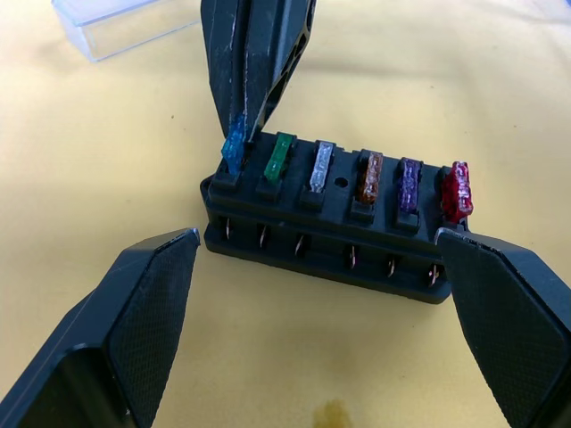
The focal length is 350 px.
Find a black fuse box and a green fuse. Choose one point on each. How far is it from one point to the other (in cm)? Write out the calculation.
Black fuse box: pixel (327, 235), depth: about 12.0 cm
Green fuse: pixel (274, 167), depth: about 11.9 cm
Offset across the image: about 3.0 cm
Depth offset = 12.0 - 11.9 = 0.1 cm
Straight-line distance = sqrt(offset across the image^2 + depth offset^2) = sqrt(3.0^2 + 0.1^2) = 3.0 cm
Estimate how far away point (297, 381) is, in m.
0.11
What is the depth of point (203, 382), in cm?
11.2
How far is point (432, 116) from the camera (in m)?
0.19
